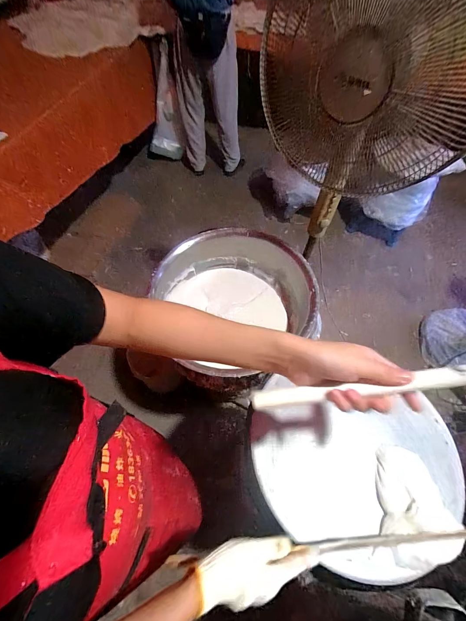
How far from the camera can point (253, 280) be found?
3.375 ft

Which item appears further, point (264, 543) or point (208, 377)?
point (208, 377)

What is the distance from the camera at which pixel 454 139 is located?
567 mm

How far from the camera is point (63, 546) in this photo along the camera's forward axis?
0.681ft

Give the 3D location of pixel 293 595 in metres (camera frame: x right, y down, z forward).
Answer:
(0.227, 1.076, 1.011)

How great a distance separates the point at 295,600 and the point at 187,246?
1343 mm

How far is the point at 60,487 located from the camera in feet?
0.718

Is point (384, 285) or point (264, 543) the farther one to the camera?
point (384, 285)

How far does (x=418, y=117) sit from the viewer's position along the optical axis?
555 millimetres

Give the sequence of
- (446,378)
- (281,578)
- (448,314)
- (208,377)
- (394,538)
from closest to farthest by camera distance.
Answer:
(446,378), (281,578), (394,538), (208,377), (448,314)

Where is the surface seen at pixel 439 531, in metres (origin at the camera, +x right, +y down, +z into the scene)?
(0.320, 0.342, 0.418)

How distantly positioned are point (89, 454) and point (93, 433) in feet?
0.060

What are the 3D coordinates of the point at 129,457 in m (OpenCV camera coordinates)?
(-0.157, 0.221, 0.405)

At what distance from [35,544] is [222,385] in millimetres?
680

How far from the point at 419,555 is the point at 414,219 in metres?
1.912

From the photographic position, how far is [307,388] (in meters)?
0.306

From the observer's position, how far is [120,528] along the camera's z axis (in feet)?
1.139

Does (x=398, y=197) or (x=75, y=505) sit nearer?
(x=75, y=505)

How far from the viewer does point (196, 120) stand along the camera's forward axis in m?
1.850

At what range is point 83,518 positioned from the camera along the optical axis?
0.234 meters

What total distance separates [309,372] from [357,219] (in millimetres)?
1904

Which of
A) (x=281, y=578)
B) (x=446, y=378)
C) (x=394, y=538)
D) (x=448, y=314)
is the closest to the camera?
(x=446, y=378)

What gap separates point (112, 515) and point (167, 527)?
8.93 inches
